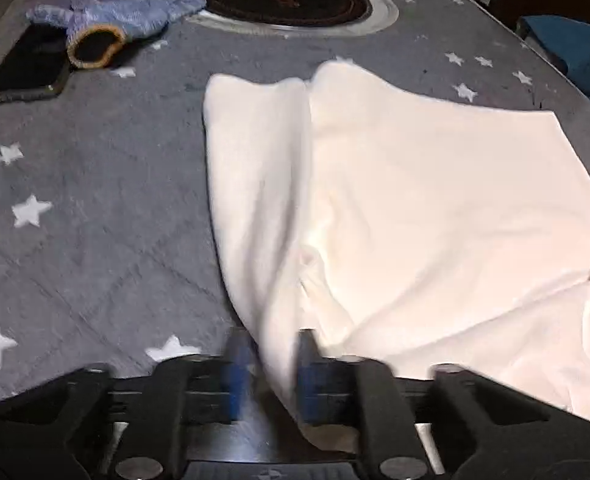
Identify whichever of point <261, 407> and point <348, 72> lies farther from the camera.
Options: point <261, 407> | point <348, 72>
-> point <348, 72>
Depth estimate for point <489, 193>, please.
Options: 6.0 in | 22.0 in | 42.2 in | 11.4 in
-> 11.4 in
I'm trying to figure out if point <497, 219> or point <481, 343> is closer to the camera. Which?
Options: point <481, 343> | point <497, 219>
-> point <481, 343>
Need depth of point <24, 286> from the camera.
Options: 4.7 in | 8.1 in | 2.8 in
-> 8.1 in
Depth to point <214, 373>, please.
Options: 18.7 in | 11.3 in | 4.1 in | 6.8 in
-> 4.1 in
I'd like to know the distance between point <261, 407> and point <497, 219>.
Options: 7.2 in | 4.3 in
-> 7.2 in
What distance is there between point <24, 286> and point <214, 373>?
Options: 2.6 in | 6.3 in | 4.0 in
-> 6.3 in
